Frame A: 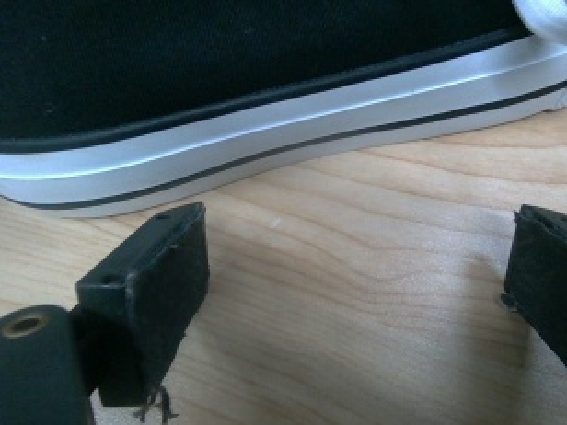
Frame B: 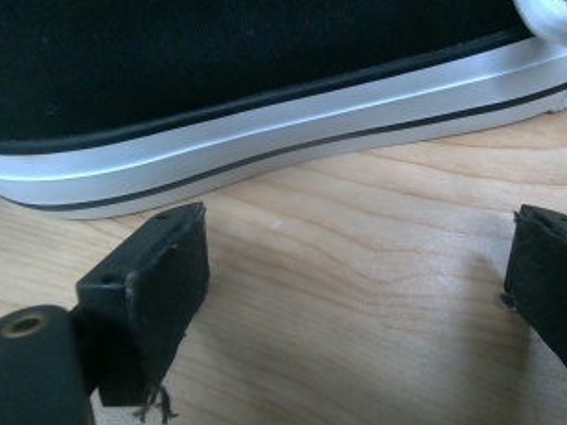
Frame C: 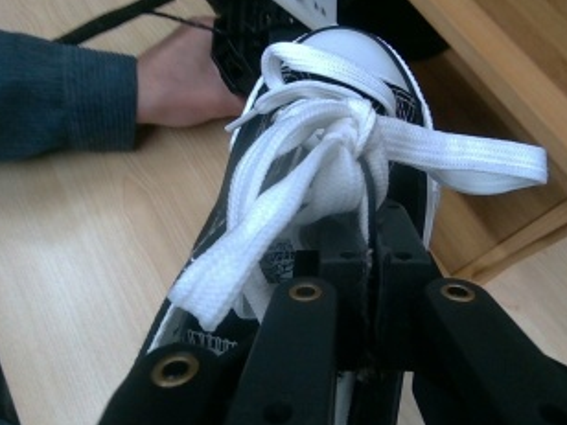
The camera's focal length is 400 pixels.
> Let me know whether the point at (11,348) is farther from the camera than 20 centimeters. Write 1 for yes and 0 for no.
1
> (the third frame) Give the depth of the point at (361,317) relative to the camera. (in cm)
About 8.2 centimeters
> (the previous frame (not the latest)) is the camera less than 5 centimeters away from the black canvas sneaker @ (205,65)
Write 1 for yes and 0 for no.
0
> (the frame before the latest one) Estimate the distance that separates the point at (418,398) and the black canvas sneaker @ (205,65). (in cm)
About 8.7 centimeters
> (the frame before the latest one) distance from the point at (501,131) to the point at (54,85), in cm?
About 12.0 centimeters
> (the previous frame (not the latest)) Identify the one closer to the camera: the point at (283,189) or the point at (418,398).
The point at (418,398)
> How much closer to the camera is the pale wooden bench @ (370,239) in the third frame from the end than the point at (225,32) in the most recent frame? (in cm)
17.0 centimeters
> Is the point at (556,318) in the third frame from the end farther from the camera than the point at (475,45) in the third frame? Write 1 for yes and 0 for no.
0
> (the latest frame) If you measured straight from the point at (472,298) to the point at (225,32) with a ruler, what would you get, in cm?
About 26.1 centimeters
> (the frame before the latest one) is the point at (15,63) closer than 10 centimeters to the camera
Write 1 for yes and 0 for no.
1
